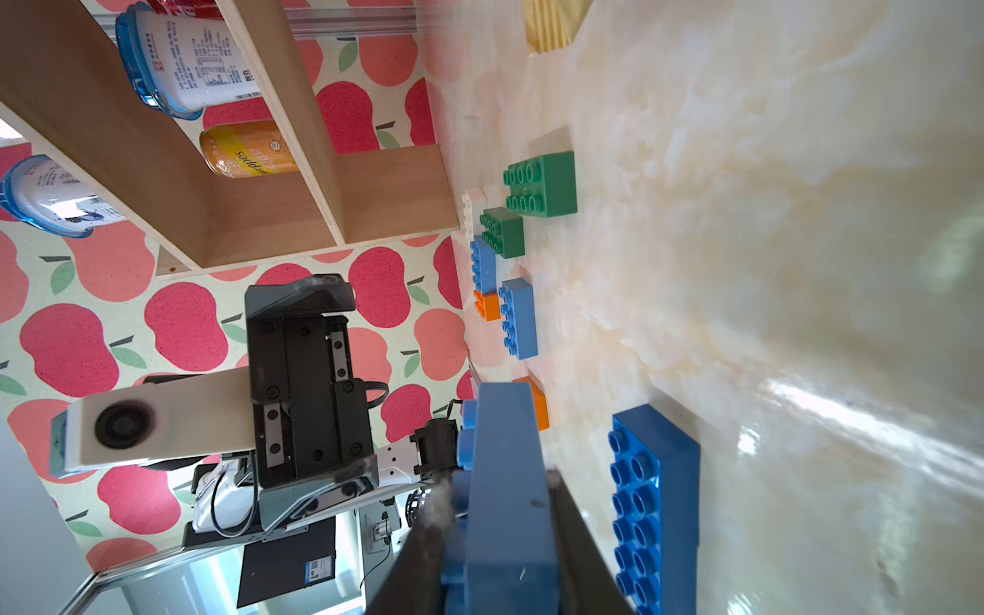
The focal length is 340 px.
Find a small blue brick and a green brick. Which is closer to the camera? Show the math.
Small blue brick: pixel (479, 263), depth ≈ 41.3 cm
Green brick: pixel (538, 180), depth ≈ 19.2 cm
Compare the depths: 19.2 < 41.3
Answer: green brick
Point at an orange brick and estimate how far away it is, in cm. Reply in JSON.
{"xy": [487, 302], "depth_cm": 43.2}
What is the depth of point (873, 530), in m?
0.083
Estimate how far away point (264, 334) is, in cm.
21.2
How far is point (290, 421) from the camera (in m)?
0.207
